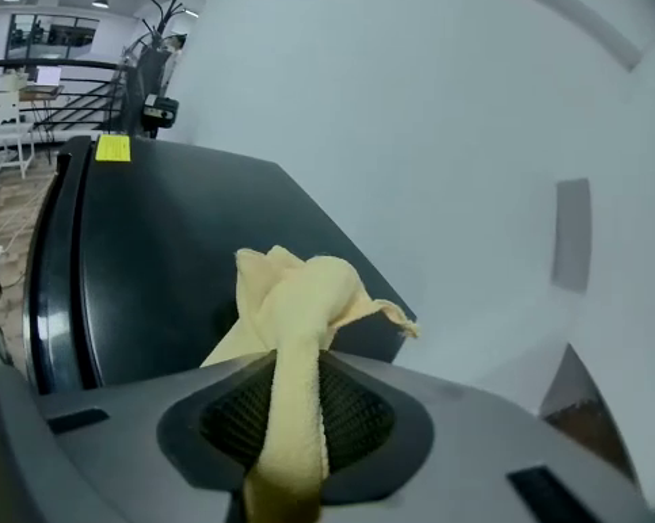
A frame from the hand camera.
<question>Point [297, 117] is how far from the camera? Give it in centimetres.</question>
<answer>62.6 cm</answer>
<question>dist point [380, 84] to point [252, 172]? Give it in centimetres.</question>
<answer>48.3 cm</answer>
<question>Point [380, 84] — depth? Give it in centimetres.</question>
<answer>48.0 cm</answer>
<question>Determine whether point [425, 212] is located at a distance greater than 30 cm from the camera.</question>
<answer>yes</answer>
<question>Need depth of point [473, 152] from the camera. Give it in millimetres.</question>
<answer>426 mm</answer>
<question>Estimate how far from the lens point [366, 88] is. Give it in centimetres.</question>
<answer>50.0 cm</answer>
